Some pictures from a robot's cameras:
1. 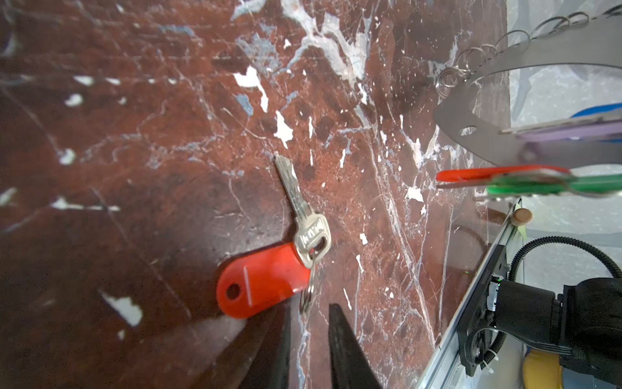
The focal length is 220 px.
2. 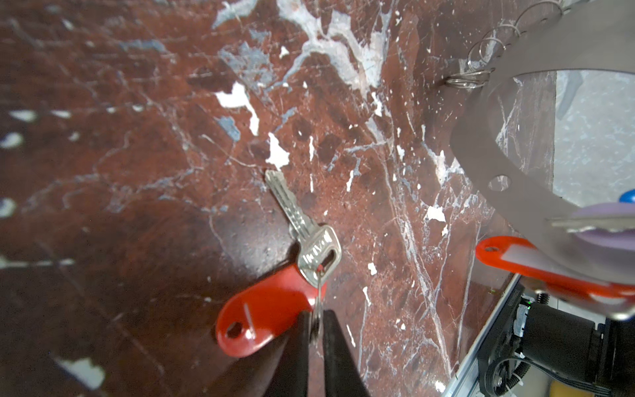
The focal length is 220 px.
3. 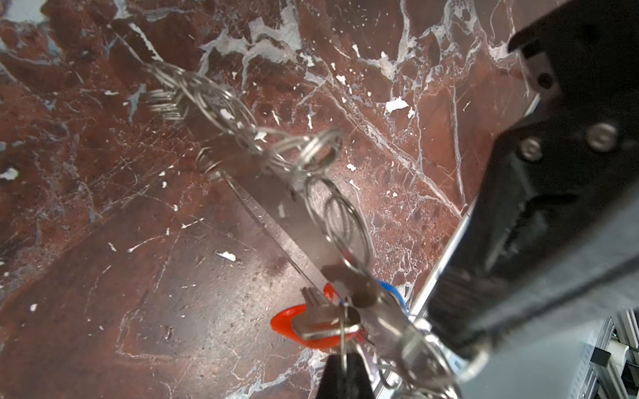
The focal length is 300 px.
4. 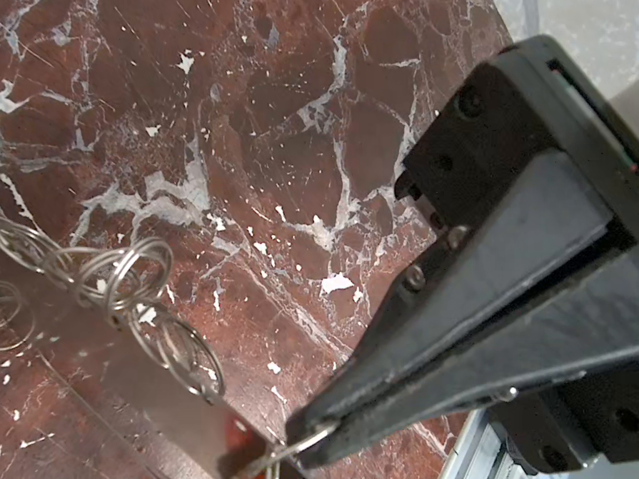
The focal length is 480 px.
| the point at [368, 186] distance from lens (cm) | 36.6 |
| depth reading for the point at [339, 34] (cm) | 38.6 |
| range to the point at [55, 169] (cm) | 22.3 |
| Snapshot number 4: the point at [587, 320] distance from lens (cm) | 10.2 |
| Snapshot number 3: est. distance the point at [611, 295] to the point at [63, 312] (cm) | 23.5 |
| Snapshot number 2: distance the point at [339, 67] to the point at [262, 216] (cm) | 7.4 |
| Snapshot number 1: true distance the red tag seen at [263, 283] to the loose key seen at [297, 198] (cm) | 3.9 |
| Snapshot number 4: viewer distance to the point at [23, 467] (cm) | 18.2 |
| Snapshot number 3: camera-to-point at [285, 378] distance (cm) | 23.9 |
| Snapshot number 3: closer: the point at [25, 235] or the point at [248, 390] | point at [25, 235] |
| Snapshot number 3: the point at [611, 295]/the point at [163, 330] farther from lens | point at [163, 330] |
